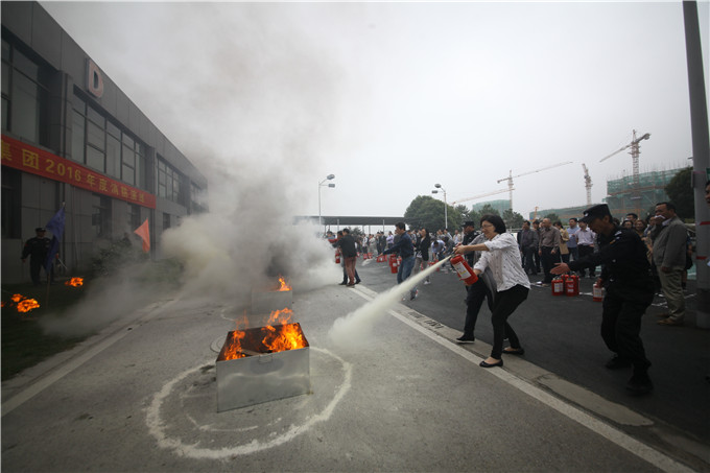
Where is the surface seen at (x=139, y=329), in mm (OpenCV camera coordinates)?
(-3664, 1579, 4953)

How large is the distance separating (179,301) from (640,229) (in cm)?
1154

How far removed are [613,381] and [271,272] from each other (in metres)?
6.73

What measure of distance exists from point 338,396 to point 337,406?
0.17m

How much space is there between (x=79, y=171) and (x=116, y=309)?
9015 millimetres

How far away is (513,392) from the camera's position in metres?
2.68

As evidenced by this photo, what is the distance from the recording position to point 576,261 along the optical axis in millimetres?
3061

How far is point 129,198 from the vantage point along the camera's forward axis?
602 inches

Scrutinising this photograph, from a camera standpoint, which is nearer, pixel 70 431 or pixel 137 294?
pixel 70 431

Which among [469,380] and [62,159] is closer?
[469,380]

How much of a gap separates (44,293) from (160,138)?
13613 mm

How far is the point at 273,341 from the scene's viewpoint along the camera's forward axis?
314cm

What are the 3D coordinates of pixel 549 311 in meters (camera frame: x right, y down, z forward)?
(3.57, 1.38, 5.34)

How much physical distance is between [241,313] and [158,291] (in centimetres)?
444

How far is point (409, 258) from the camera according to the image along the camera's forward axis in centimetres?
715

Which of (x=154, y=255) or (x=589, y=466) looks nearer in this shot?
(x=589, y=466)

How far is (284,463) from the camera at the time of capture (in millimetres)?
1878

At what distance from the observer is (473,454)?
6.31 ft

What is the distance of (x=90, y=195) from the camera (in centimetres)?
1234

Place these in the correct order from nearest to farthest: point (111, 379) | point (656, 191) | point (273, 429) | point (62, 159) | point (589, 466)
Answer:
point (589, 466), point (273, 429), point (111, 379), point (62, 159), point (656, 191)

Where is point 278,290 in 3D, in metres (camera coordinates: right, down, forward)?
(-1.45, 1.03, 5.52)

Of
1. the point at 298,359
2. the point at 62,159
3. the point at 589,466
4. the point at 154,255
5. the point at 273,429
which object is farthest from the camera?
the point at 154,255

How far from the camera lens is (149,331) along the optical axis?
4805 mm
